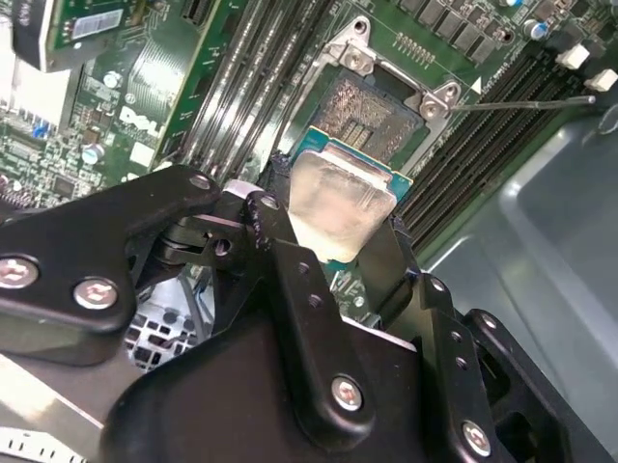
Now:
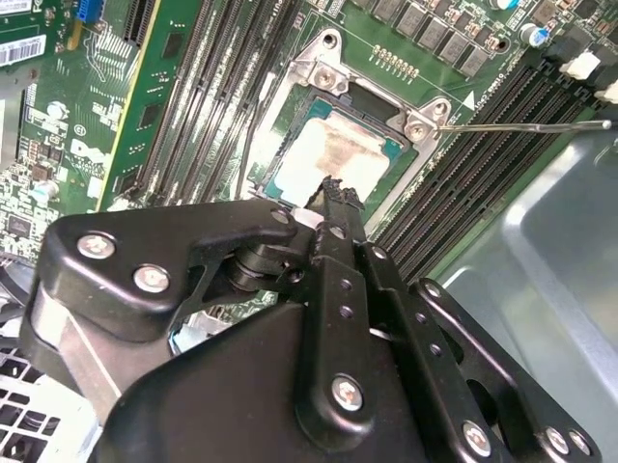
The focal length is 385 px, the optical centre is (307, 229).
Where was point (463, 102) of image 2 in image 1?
[472, 87]
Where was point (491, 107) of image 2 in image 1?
[495, 91]
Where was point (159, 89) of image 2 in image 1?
[211, 62]
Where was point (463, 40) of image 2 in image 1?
[474, 32]
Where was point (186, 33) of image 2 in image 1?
[238, 14]
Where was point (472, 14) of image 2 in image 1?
[483, 9]
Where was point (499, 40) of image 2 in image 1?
[505, 32]
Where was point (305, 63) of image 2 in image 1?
[337, 45]
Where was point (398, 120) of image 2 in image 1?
[414, 100]
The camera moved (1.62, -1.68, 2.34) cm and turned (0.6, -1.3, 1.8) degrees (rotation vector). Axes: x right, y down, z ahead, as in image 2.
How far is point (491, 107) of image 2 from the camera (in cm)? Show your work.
In image 1: (495, 91)
Lens distortion: small
With the camera's turn undone = (495, 91) rotated by (-0.6, 1.3, -1.8) degrees = (501, 88)
Shift in y = 88 - 107 = -19 px
Pixels from centre = 88 - 229 = -141 px
Depth = (focal length × move down - pixels from centre × move ahead) / shift = (385 × (-1.68) - (-141) × 2.34) / (-19) = (-646.8 - (-329.94)) / (-19) = -316.86 / (-19) = 16.7 cm
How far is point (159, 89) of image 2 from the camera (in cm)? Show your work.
In image 1: (211, 62)
Lens distortion: small
With the camera's turn undone = (211, 62) rotated by (-0.6, 1.3, -1.8) degrees = (216, 71)
Shift in x = 216 - 159 = 57 px
Pixels from centre = 216 - 307 = -91 px
Depth = (focal length × move right - pixels from centre × move ahead) / shift = (385 × 1.62 - (-91) × 2.34) / 57 = (623.7 - (-212.94)) / 57 = 836.64 / 57 = 14.7 cm
